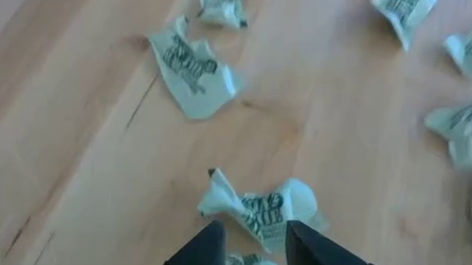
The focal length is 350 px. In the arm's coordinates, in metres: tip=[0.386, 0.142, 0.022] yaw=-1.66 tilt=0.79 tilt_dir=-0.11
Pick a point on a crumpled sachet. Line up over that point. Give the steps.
Crumpled sachet: pixel (259, 208)
Going straight down, the gripper lands at: (257, 255)
Error right in the image ~ 0.002 m
Error up in the image ~ 0.019 m
Image right, in the arm's axes = (cos(yaw), sin(yaw)) = (cos(-1.66), sin(-1.66)) = (-0.089, -0.996)
Image up, in the arm's axes = (-sin(yaw), cos(yaw)) = (0.996, -0.089)
Move = error right * image right + error up * image up = 0.002 * (-0.089, -0.996) + 0.019 * (0.996, -0.089) = (0.019, -0.004) m
Goal = tip + move = (0.386, 0.142) + (0.019, -0.004) = (0.405, 0.138) m
Distance to move = sqrt(0.019**2 + (-0.004)**2) = 0.019 m
Lined up before the move (within 0.02 m)? 0.019 < 0.02, so yes
